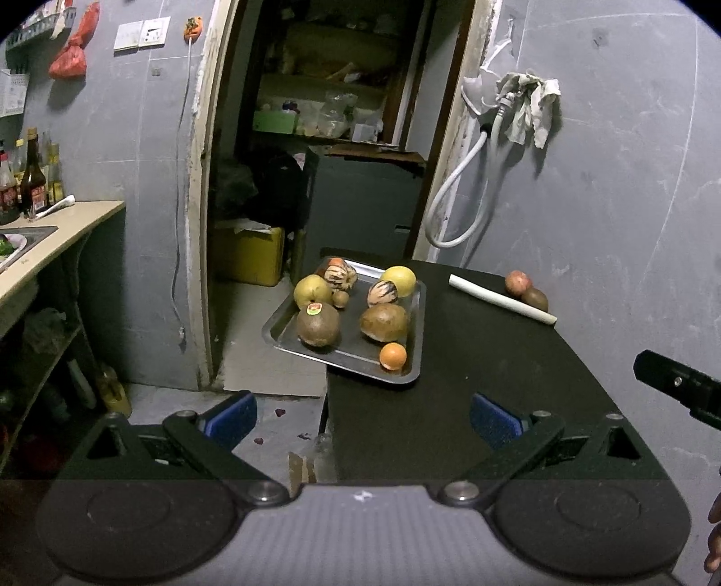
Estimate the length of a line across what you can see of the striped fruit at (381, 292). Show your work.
Physical size ~ 4.6 cm
Edge pixels: (367, 295), (397, 289)
Size in pixels = sqrt((397 - 367)**2 + (295 - 289)**2) = 31 px
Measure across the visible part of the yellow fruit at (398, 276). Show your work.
Physical size ~ 5.6 cm
Edge pixels: (389, 268), (413, 290)
Size in pixels = sqrt((413 - 389)**2 + (290 - 268)**2) = 33 px
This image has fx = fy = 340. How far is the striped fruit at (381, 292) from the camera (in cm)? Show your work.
Depth = focal length * physical size / size in pixels = 340 * 4.6 / 31 = 50.5 cm
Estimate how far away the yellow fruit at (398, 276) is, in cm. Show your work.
Depth = focal length * physical size / size in pixels = 340 * 5.6 / 33 = 57.7 cm
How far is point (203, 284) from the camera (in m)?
1.040
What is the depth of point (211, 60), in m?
0.640
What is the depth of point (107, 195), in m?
0.758
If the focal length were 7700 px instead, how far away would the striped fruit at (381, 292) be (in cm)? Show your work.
Depth = focal length * physical size / size in pixels = 7700 * 4.6 / 31 = 1142.6 cm
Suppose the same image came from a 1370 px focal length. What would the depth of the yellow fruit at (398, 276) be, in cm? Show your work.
Depth = focal length * physical size / size in pixels = 1370 * 5.6 / 33 = 232.5 cm
